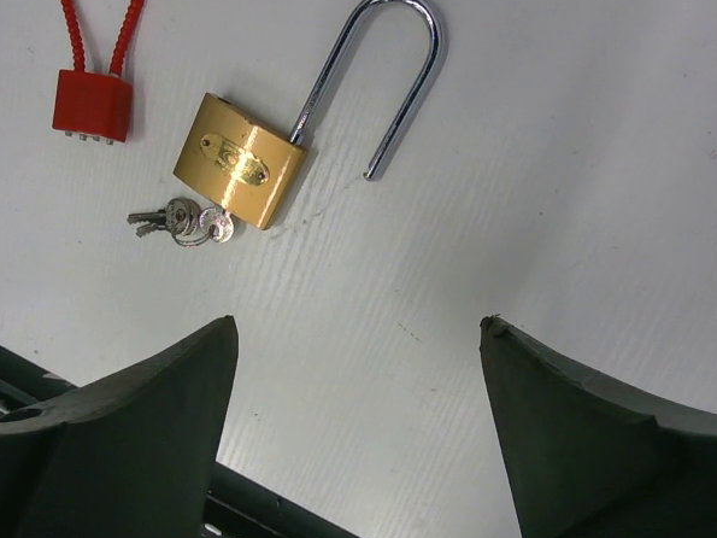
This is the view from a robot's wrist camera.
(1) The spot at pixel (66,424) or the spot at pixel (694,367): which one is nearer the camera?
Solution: spot at pixel (66,424)
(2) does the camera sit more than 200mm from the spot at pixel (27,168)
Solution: yes
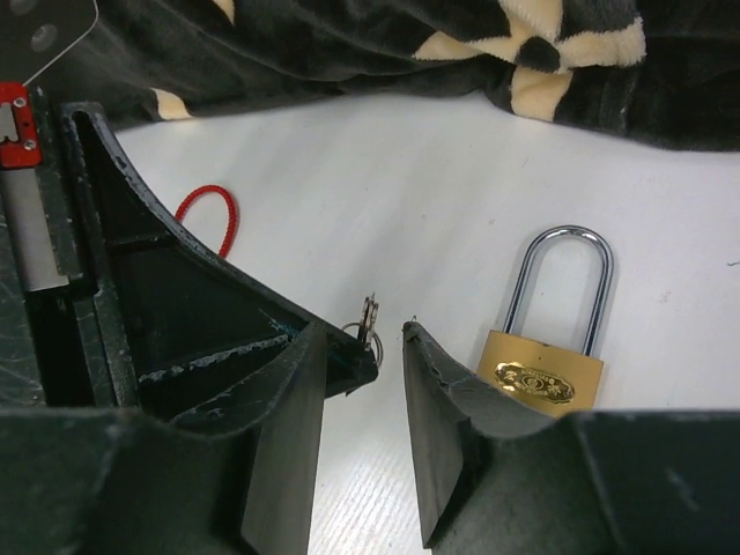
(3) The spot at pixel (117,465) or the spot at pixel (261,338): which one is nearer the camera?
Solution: spot at pixel (117,465)
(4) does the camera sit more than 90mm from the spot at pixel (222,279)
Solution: yes
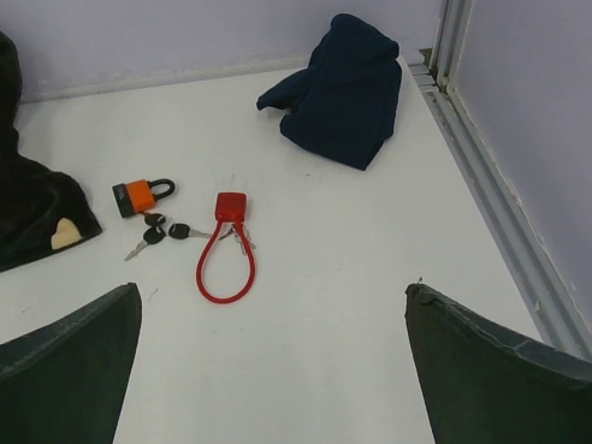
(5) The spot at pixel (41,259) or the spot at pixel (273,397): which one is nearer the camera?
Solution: spot at pixel (273,397)
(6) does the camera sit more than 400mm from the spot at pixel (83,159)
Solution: yes
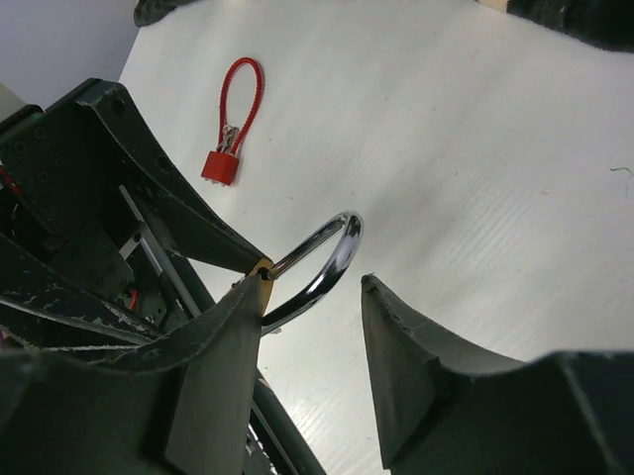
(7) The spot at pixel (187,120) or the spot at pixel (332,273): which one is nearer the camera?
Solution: spot at pixel (332,273)
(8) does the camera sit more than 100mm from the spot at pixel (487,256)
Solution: yes
